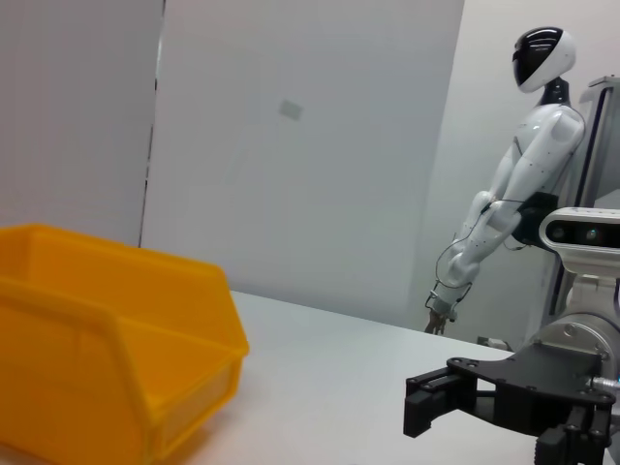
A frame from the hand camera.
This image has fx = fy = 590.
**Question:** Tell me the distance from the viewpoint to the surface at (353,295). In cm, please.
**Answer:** 85.5

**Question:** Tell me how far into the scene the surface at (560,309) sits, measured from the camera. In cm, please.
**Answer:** 203.7

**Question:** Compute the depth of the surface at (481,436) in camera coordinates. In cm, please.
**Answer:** 52.7

